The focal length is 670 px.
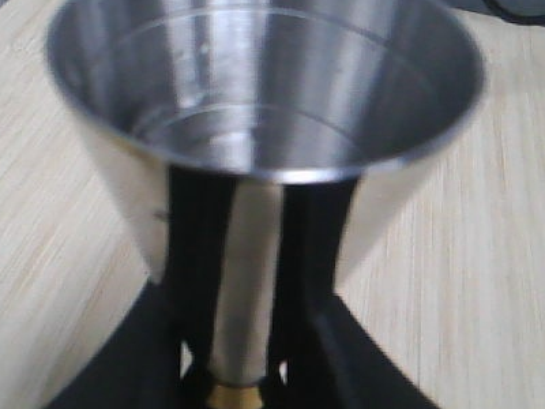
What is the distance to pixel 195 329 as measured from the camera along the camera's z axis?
0.091m

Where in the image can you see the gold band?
(237, 390)

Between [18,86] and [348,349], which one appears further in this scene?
[18,86]

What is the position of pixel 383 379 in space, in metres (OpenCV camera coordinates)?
(0.013, 0.021, 0.086)

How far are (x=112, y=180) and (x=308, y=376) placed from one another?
46mm

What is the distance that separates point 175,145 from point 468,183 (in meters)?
0.176

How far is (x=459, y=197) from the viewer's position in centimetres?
24.4

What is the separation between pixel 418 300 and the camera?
20.9 cm

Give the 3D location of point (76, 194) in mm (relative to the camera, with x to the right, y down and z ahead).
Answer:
(-63, -3, 216)

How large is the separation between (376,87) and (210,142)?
0.025 meters

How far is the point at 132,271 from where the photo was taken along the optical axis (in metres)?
0.199

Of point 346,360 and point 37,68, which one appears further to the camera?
point 37,68

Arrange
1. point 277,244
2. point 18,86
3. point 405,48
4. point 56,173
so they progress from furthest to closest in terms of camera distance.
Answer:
1. point 18,86
2. point 56,173
3. point 405,48
4. point 277,244

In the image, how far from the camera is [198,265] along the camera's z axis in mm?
72

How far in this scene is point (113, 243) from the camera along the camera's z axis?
205mm

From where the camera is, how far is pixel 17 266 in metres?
0.194

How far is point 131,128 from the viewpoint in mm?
89
